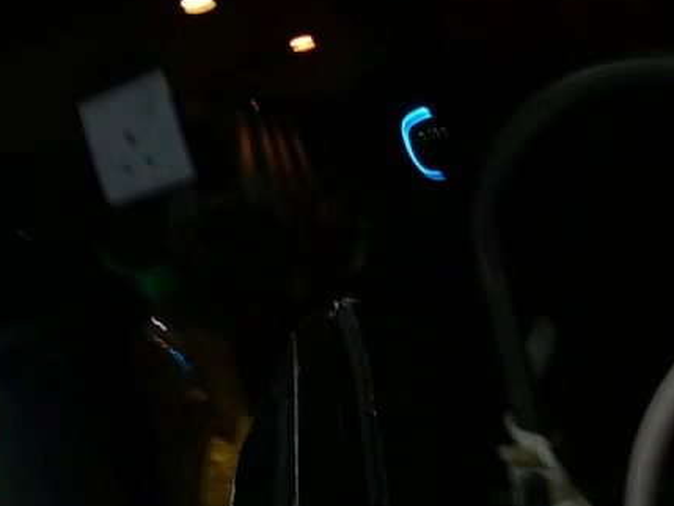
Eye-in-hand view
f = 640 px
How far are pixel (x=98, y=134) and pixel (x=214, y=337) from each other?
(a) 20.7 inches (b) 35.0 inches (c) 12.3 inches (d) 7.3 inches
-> d
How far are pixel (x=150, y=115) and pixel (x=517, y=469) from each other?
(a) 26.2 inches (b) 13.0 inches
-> b
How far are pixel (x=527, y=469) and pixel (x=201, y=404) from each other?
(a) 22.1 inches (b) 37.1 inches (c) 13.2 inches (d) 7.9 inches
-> d
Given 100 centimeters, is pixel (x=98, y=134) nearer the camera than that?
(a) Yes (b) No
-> a
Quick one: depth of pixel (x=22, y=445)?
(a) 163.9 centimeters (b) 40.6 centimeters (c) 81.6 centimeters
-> b
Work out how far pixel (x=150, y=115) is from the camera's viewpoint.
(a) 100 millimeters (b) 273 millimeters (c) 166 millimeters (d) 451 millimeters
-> d
